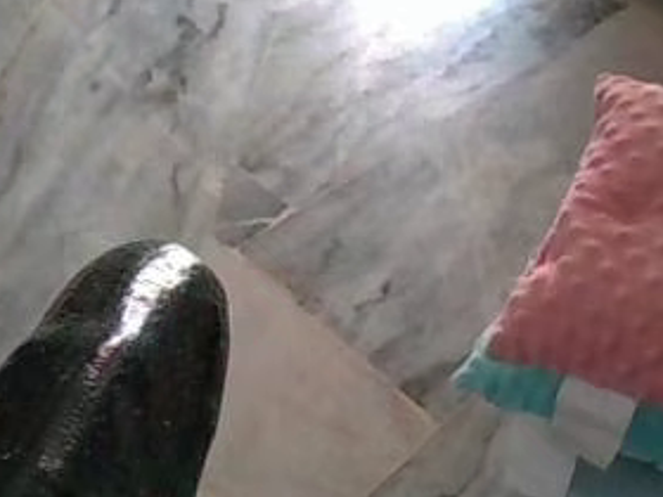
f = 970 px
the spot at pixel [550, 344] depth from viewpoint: 57.5 centimeters
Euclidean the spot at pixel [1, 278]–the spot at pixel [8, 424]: 105.4 centimeters
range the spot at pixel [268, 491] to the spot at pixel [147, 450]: 88.1 centimeters
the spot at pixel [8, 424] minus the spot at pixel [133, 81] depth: -124.1 centimeters
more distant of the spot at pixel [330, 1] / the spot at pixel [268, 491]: the spot at pixel [330, 1]
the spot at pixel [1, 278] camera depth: 107.4 centimeters
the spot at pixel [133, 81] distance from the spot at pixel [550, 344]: 88.2 centimeters
